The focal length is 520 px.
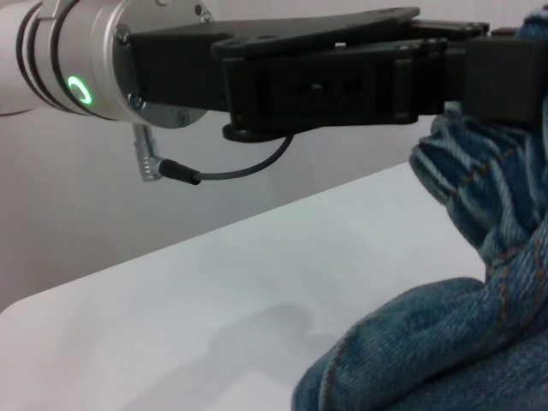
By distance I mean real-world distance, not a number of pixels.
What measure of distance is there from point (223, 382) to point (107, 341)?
150 millimetres

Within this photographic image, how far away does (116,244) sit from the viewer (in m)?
1.30

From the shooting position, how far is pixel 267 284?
1.694 ft

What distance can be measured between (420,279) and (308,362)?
5.15 inches

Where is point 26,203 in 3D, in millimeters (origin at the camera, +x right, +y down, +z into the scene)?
(-597, -8, 1232)

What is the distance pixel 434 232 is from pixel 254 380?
24.3cm

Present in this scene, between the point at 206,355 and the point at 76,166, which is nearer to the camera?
the point at 206,355

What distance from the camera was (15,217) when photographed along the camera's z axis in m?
1.25

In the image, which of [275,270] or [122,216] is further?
[122,216]

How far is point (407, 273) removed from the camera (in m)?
0.47

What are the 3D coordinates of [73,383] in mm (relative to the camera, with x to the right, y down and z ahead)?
(-178, 152, 451)

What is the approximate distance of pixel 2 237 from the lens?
1.27 metres

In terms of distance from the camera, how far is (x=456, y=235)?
0.51m

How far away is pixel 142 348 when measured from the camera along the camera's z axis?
0.47 metres

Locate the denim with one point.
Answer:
(479, 180)

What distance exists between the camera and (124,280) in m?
0.60

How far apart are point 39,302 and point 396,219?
1.359 ft

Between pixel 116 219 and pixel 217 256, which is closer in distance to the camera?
pixel 217 256
